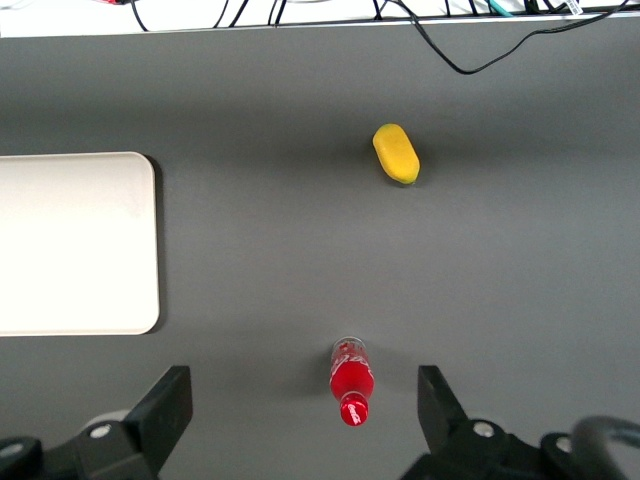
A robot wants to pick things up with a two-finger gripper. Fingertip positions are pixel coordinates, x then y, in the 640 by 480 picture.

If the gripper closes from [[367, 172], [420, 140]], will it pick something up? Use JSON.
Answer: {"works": true}

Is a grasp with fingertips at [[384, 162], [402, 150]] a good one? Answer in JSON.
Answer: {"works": false, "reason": "too_narrow"}

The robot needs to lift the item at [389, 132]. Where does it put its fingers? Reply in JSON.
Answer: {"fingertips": [[370, 168], [417, 143]]}

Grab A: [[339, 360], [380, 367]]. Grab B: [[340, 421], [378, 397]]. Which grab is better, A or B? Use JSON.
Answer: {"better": "B", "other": "misses"}

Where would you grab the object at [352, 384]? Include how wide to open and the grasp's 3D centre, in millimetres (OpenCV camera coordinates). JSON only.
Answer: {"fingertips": [[329, 396], [376, 392]], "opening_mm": 48, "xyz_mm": [29, 159, 396]}

